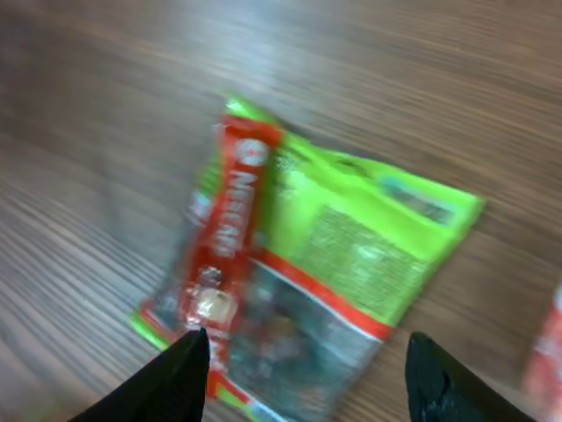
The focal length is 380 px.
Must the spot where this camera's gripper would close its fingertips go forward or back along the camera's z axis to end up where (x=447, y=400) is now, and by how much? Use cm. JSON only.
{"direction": "back", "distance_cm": 2.9}

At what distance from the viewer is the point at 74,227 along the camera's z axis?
0.950ft

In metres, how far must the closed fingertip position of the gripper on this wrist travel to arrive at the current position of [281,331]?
0.116

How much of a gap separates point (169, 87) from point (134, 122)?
0.036m

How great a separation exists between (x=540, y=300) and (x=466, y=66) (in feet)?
0.393

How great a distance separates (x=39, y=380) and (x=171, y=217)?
187 millimetres

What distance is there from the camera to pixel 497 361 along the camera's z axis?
7.17 inches

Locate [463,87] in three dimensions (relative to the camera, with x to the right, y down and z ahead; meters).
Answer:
(0.091, -0.061, 0.182)

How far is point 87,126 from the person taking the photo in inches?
10.99

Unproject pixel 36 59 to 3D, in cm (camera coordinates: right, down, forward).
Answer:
(-18.3, -11.4, 29.5)

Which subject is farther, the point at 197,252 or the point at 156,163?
the point at 156,163

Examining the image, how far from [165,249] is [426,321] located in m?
0.169

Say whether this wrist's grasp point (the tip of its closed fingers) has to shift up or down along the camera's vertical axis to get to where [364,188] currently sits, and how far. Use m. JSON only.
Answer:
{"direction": "up", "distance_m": 0.046}

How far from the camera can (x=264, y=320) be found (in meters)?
0.208

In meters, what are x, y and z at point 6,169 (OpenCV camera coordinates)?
(-0.218, -0.033, 0.315)

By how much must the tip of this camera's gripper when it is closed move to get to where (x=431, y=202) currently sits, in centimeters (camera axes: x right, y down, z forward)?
(6.6, -3.9, 8.3)

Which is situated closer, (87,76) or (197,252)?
(197,252)

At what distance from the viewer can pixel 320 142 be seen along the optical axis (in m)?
0.212

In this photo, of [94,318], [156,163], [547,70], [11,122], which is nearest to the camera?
[547,70]

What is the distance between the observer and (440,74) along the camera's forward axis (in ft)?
0.609

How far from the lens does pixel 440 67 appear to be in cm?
18.6

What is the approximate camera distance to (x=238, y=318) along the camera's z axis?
209mm

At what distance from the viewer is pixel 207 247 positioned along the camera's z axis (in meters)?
0.201

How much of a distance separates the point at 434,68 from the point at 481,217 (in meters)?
0.079

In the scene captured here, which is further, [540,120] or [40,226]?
[40,226]

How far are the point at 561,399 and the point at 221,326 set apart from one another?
0.153m

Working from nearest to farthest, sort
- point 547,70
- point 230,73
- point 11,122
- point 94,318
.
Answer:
point 547,70 → point 230,73 → point 94,318 → point 11,122
